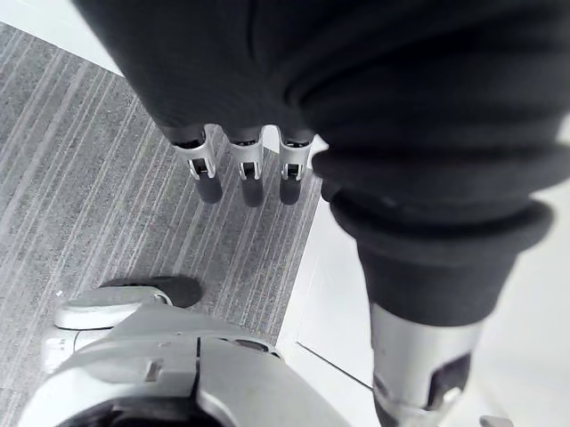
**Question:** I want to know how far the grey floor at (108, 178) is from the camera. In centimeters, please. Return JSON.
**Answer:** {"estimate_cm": 50.0}

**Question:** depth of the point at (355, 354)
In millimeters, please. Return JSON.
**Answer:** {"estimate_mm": 385}

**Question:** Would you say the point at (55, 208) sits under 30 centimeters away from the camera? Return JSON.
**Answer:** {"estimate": false}

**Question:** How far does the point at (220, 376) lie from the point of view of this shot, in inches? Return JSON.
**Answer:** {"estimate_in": 3.9}

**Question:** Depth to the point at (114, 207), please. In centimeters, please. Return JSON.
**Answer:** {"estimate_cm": 50.2}

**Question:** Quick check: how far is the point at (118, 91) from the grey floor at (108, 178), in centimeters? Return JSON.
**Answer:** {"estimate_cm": 16.9}

